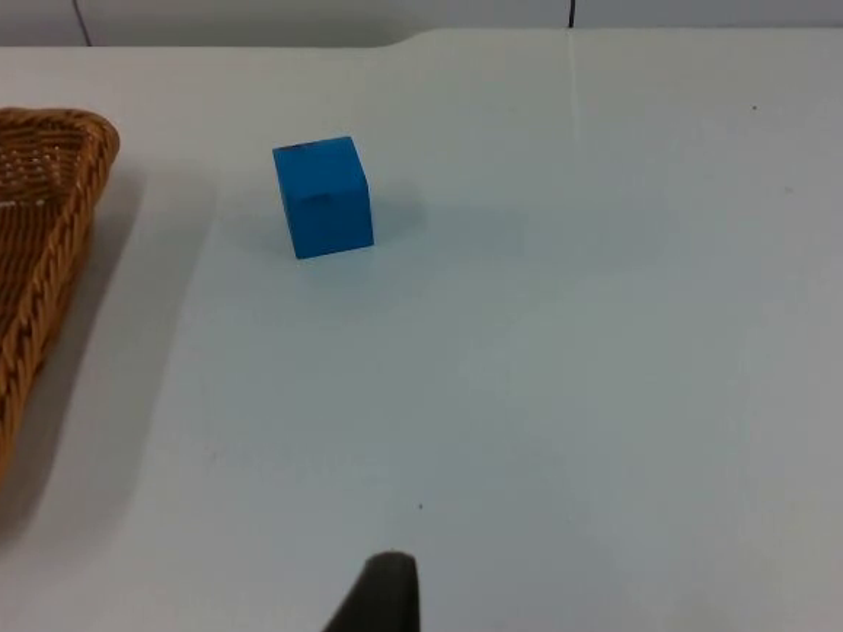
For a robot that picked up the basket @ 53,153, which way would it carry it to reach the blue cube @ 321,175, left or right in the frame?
right
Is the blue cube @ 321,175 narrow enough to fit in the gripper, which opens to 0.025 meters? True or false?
false
